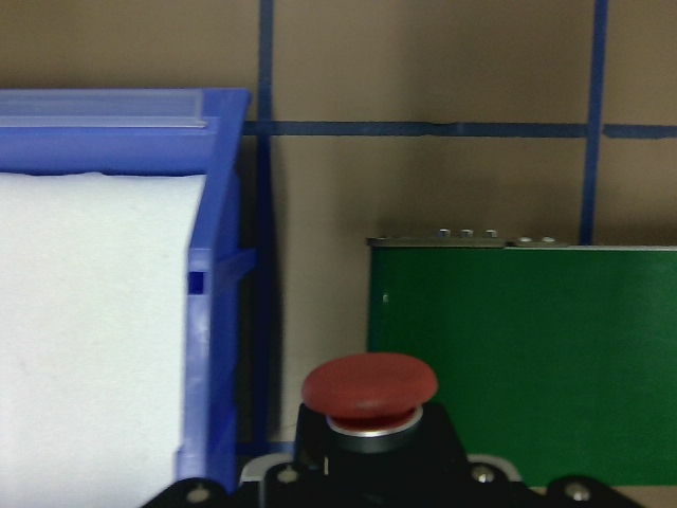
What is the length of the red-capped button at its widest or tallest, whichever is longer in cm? about 4.0 cm
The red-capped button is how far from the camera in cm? about 14.0 cm
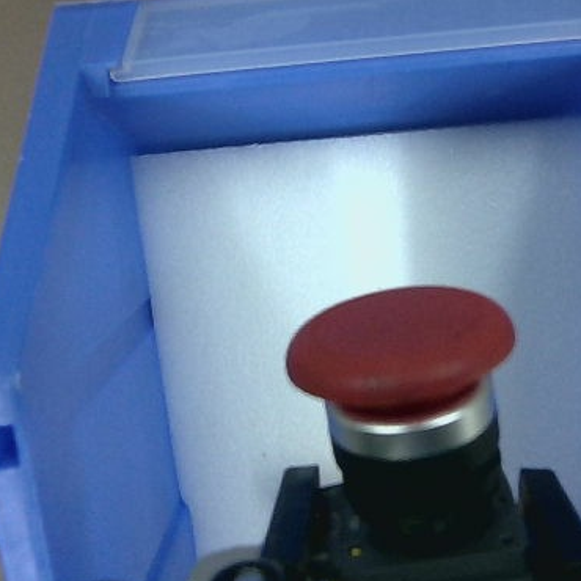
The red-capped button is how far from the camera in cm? about 13.6 cm
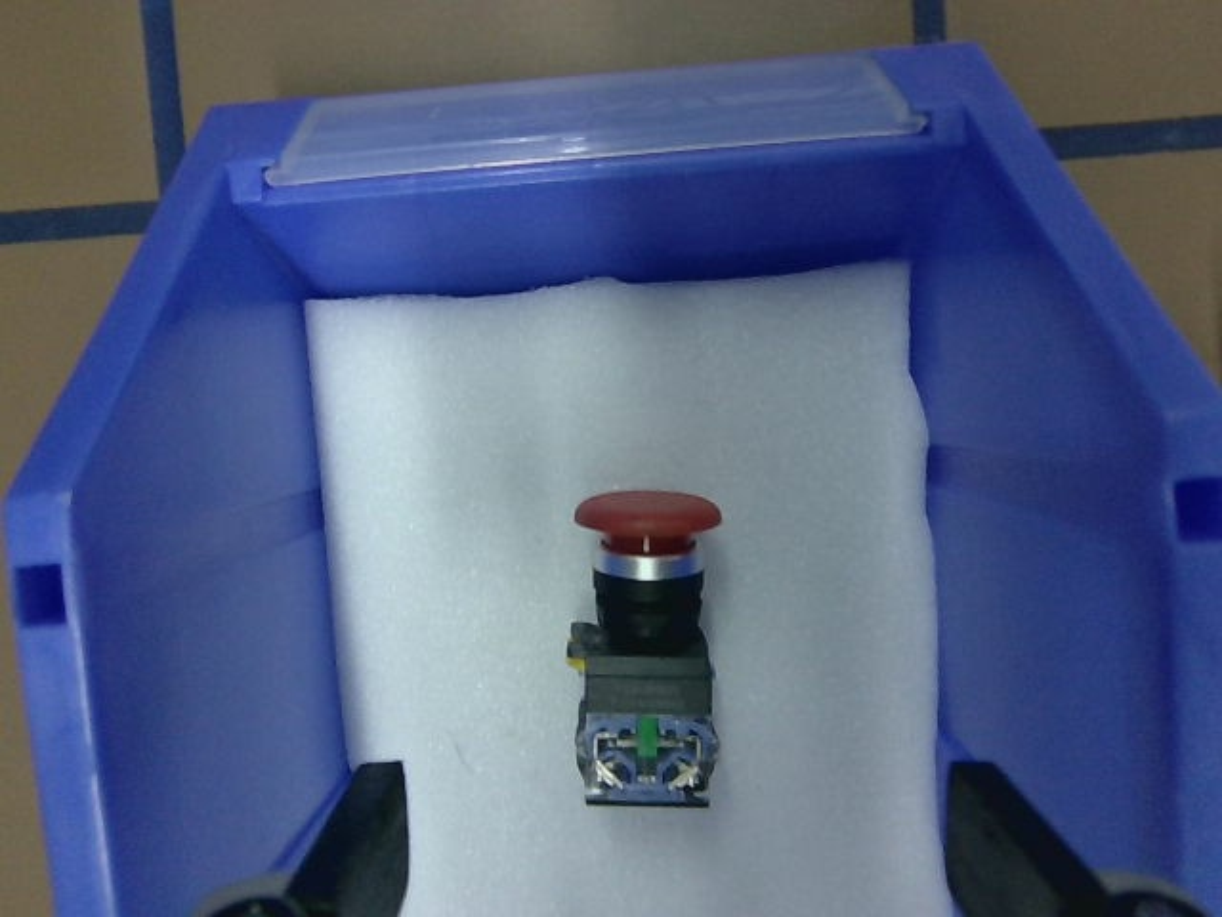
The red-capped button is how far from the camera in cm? about 23.0 cm
